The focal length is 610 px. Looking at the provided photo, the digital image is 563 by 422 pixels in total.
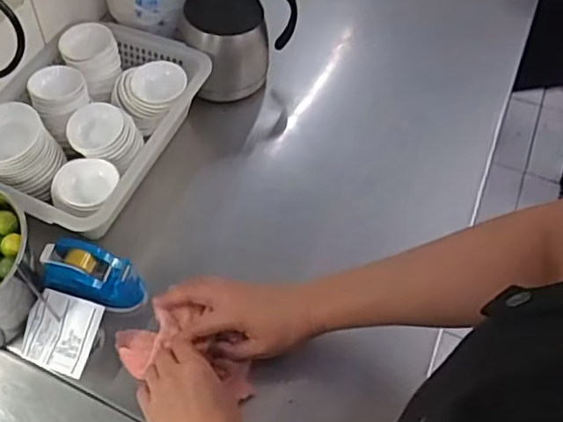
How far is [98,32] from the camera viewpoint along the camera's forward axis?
0.829m

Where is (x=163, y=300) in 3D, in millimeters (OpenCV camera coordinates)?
(-133, 98, 670)

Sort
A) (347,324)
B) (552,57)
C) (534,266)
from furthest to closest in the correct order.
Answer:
(552,57)
(347,324)
(534,266)

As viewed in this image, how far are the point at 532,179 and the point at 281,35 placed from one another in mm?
1320

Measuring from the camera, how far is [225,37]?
802mm

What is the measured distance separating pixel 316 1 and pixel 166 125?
18.36 inches

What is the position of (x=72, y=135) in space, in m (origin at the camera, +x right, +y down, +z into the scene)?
(-0.261, -0.093, 0.723)

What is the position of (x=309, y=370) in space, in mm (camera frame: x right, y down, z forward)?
(27, 183, 735)

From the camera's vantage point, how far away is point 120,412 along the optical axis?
63.6 cm

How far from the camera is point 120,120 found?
747 millimetres

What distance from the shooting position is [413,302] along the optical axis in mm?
586

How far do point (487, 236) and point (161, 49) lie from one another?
19.57 inches

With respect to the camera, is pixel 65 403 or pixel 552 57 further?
pixel 552 57

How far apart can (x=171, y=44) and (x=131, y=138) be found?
159 mm

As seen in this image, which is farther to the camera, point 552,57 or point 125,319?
point 552,57

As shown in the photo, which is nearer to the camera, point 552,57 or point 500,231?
point 500,231

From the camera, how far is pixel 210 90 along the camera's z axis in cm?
85.0

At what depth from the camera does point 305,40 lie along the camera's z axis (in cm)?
115.4

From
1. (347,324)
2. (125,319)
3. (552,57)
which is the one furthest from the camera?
(552,57)

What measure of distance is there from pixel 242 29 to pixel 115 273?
1.209 feet

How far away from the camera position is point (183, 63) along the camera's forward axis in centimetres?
80.7

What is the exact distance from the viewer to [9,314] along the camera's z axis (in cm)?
65.6

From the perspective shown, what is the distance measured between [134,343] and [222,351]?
100mm
